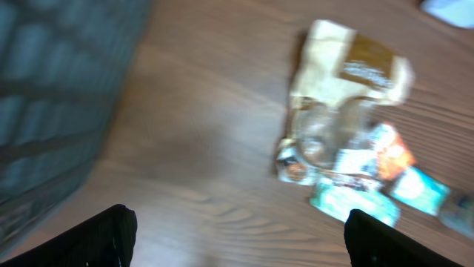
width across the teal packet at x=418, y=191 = 5 cm
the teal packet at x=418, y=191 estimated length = 8 cm
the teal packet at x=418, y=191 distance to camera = 35 cm
